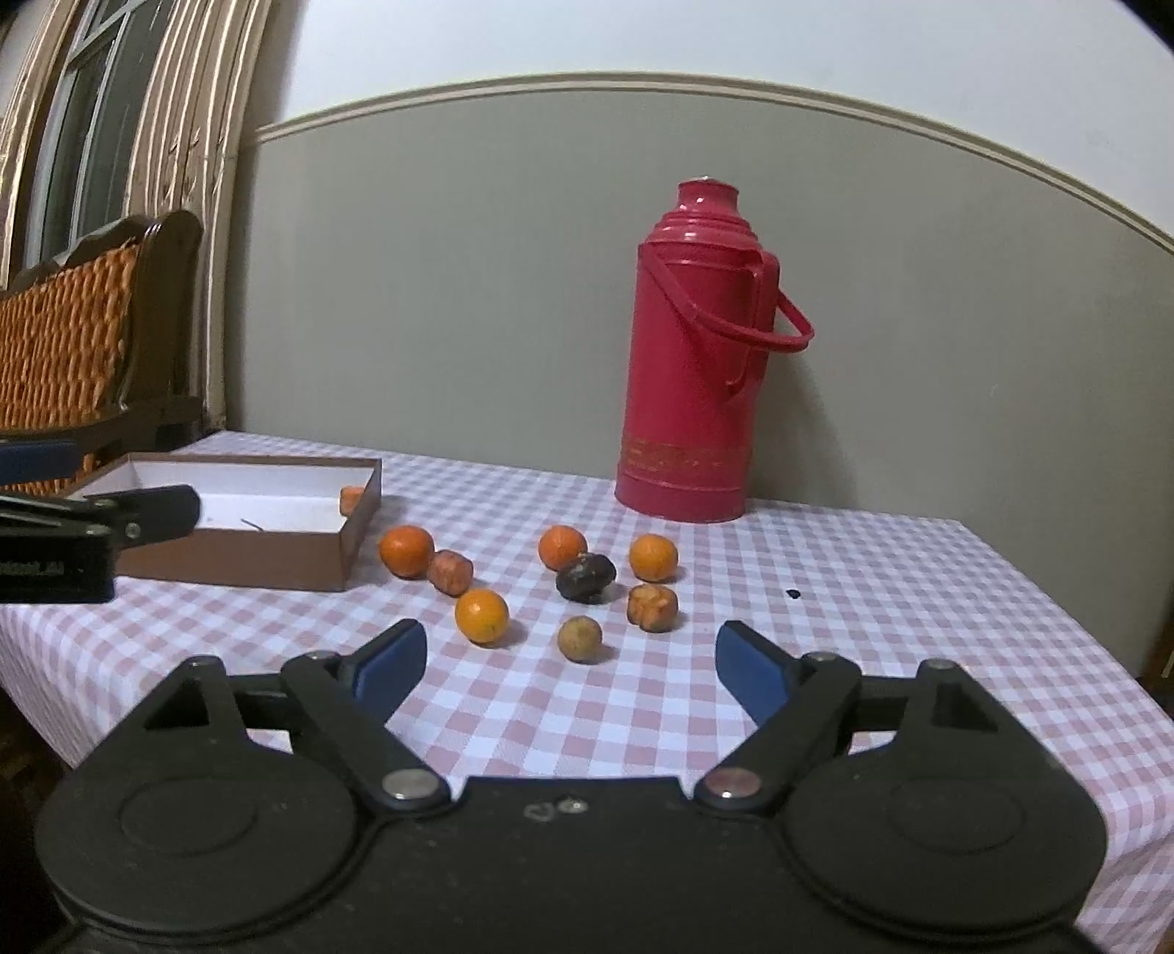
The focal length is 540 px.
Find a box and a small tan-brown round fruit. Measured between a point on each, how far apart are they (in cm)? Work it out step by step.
Box: pixel (266, 541), depth ~ 33.6 cm
Small tan-brown round fruit: pixel (580, 637), depth ~ 29.8 cm
Difference in the image plane ~ 22.3 cm
Depth difference = 33.6 - 29.8 = 3.8 cm
Total distance = sqrt(difference in the image plane**2 + depth difference**2) = sqrt(22.3**2 + 3.8**2) = 22.6 cm
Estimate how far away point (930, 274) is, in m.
0.557
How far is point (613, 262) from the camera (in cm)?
64.8
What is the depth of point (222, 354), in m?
0.779
